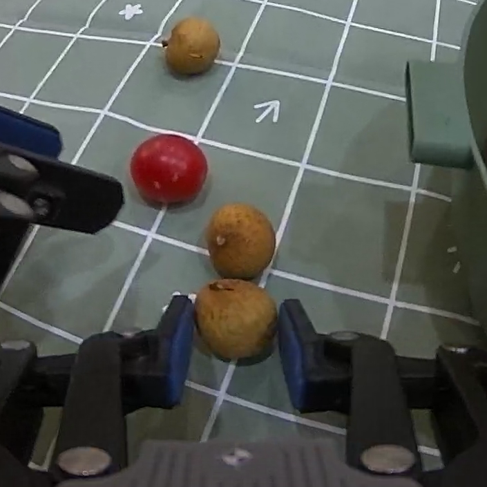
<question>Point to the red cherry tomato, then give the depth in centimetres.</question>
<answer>[168, 169], 19.3cm</answer>
